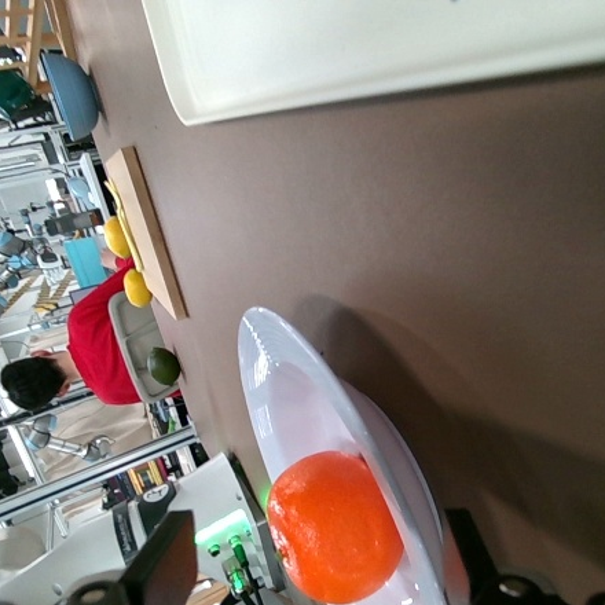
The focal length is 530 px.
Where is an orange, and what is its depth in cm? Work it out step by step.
Location: (333, 530)
Edges: (303, 460), (362, 598)
Size in the image = √((362 - 303)² + (598 - 460)²) = 150 px
True size ≈ 6.6 cm
Distance = focal length · true size / size in the image = 530 · 6.6 / 150 = 23.3 cm
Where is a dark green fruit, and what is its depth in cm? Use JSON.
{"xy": [162, 365], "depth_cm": 114.5}
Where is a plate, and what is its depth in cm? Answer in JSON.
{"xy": [305, 413], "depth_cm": 31.3}
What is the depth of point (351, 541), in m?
0.226
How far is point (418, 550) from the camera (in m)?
0.177
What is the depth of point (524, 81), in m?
0.120
